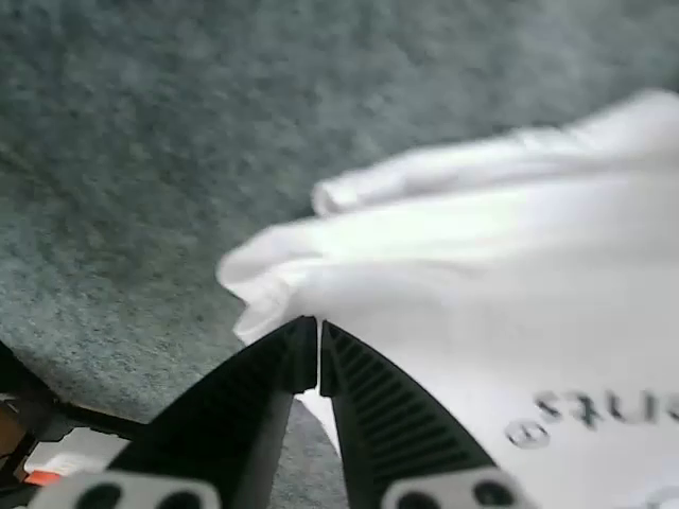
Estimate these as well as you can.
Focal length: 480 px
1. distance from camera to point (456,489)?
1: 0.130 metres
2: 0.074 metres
2
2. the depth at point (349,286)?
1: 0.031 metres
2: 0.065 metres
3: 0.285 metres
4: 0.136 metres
4
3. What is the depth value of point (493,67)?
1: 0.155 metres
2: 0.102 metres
2
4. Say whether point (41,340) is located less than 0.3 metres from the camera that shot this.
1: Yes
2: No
1
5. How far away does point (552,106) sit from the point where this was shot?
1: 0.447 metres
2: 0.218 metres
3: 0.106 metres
3
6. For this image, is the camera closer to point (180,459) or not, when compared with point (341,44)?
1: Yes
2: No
1
